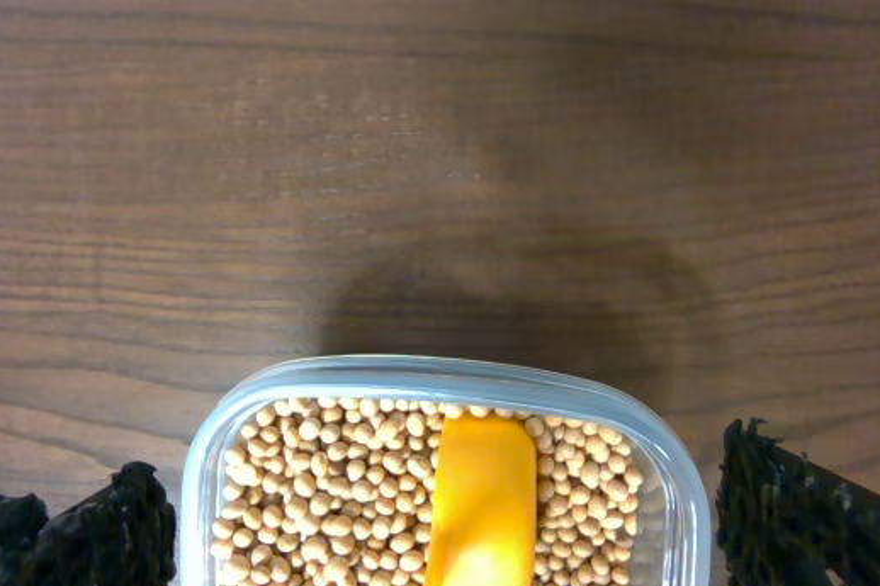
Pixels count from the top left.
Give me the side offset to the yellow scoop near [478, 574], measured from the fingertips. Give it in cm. right by 1.5
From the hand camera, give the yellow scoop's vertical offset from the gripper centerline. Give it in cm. down by 6.8
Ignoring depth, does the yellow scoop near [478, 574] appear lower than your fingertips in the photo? yes
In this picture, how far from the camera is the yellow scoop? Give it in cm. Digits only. 16.1
